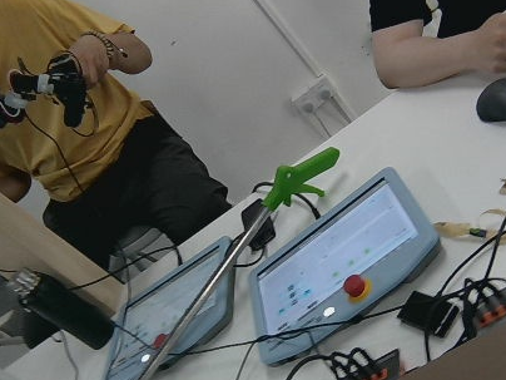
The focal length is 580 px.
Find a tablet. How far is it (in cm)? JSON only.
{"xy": [376, 240], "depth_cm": 81.5}
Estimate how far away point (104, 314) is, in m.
1.23
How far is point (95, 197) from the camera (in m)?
1.56
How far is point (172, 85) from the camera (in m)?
2.32
